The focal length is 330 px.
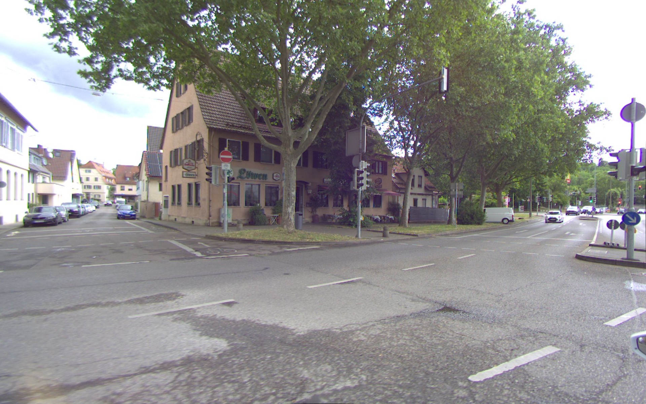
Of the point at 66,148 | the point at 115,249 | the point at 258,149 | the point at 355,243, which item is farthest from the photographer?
the point at 66,148

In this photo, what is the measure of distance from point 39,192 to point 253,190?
34192mm

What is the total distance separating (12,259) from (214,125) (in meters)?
14.8

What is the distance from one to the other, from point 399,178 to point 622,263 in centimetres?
2773

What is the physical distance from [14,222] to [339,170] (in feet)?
76.1

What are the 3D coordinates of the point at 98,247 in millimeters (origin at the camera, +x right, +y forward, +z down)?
(-7841, 11465, 1425)

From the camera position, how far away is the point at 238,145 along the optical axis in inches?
941

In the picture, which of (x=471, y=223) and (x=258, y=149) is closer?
(x=258, y=149)

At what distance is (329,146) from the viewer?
23393 mm

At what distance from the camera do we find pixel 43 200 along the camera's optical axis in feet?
152

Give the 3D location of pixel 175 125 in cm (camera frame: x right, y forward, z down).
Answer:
(-1251, 2756, -633)

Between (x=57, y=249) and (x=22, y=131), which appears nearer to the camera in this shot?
(x=57, y=249)

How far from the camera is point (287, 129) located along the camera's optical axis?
51.6ft

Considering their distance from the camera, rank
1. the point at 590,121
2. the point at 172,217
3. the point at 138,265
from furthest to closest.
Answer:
the point at 590,121, the point at 172,217, the point at 138,265

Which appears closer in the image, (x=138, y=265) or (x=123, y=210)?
(x=138, y=265)

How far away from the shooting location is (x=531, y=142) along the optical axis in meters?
27.0

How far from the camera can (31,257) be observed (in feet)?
30.0

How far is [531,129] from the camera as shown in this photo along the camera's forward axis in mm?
24772

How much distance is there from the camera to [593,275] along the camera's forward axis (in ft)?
24.9

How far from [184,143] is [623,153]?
2580cm

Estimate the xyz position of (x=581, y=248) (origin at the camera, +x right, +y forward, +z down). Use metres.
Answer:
(9.45, 12.21, 1.56)

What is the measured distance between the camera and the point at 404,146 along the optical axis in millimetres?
23255

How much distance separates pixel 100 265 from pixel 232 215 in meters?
15.4
